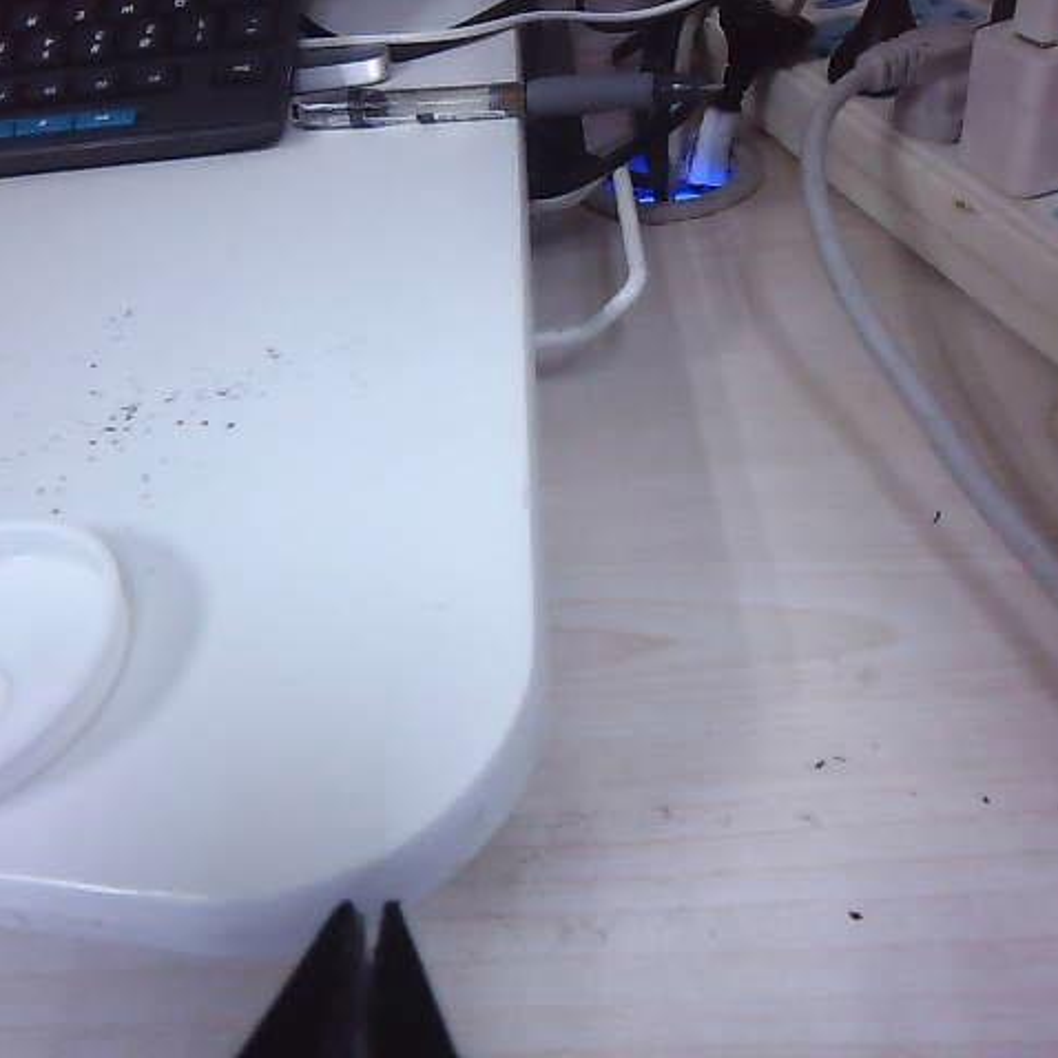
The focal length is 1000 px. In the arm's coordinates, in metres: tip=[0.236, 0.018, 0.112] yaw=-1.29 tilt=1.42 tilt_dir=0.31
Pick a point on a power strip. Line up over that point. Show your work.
Power strip: at (1014, 244)
Where the gripper would land: below the picture
Gap right in the picture ≈ 0.156 m
Gap up in the picture ≈ 0.235 m
Picture right, in the arm's axes = (cos(yaw), sin(yaw)) = (cos(-1.29), sin(-1.29)) = (0.277, -0.961)
Picture up, in the arm's axes = (-sin(yaw), cos(yaw)) = (0.961, 0.277)
Move = gap right × picture right + gap up × picture up = 0.156 × (0.277, -0.961) + 0.235 × (0.961, 0.277) = (0.269, -0.085) m
New position = tip + move = (0.236, 0.018) + (0.269, -0.085) = (0.505, -0.067) m
Distance to move = √(0.269² + (-0.085)²) = 0.282 m
Lined up already (within 0.02 m)? 0.282 ≥ 0.02, so no
